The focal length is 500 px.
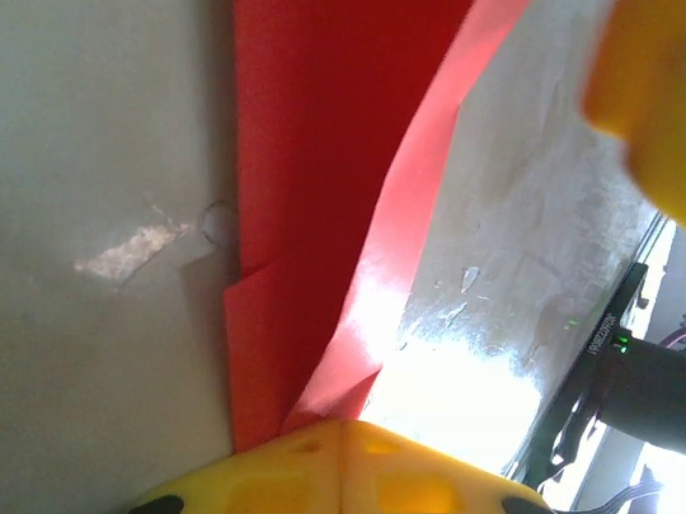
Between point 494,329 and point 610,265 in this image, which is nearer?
point 494,329

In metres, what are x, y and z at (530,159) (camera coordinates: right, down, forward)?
(0.053, -0.027, 0.141)

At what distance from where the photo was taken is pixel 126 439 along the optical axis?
60 mm

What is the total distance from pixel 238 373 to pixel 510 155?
3.63 inches

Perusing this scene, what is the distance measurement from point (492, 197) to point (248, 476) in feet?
0.294

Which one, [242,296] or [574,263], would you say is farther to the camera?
[574,263]

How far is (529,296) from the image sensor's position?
180mm

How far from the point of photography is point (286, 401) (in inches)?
3.01

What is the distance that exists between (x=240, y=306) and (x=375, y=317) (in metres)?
0.026

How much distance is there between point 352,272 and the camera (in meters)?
0.070

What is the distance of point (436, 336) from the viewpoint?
0.125 metres

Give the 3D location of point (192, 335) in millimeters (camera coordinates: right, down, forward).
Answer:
(-19, 10, 63)

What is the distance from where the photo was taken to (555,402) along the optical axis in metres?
0.287

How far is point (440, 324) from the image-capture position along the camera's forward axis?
4.89 inches

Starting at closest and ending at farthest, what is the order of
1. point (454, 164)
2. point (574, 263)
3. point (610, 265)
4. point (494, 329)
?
point (454, 164), point (494, 329), point (574, 263), point (610, 265)

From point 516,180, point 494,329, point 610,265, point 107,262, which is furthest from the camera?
point 610,265

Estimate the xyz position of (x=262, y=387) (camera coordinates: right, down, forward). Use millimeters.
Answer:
(-12, 19, 73)

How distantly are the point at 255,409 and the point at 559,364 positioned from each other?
0.235m

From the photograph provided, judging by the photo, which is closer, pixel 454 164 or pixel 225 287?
pixel 225 287

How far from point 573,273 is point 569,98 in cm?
9.9

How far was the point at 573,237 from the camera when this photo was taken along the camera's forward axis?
0.207 m

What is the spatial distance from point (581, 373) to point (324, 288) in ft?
0.935

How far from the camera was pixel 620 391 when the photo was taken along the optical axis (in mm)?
311
